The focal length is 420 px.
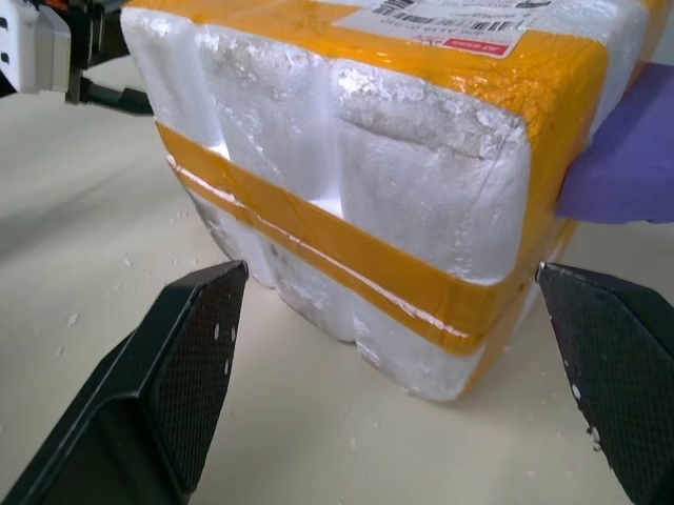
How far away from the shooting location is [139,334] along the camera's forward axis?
6.7 centimetres

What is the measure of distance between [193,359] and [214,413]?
1.5 cm

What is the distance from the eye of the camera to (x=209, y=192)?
0.851 feet

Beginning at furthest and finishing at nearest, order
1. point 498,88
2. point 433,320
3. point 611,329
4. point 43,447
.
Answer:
1. point 433,320
2. point 498,88
3. point 611,329
4. point 43,447

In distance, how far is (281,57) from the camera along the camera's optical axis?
132 millimetres

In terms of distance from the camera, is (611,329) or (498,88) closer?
(611,329)

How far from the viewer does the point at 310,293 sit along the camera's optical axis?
25.6 cm

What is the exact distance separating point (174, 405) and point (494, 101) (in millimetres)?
90

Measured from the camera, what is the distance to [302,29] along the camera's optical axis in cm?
13.3

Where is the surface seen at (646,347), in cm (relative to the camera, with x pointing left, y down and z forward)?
(-5.0, 1.5, 6.5)

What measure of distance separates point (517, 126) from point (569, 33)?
3.8cm

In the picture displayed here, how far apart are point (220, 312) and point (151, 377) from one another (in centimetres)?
2.5

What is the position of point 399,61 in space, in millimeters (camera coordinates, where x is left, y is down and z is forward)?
(-17, -49, 107)

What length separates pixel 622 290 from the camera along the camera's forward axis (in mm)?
75

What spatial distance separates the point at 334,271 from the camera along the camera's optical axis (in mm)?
212

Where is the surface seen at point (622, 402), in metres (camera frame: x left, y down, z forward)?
(-0.049, 0.026, 0.070)

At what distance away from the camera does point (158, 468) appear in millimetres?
63

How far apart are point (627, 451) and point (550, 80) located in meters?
0.077

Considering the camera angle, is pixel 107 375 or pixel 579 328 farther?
pixel 579 328

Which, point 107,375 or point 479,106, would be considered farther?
point 479,106

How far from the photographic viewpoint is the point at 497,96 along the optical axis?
9.4cm

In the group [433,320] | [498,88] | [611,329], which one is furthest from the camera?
[433,320]
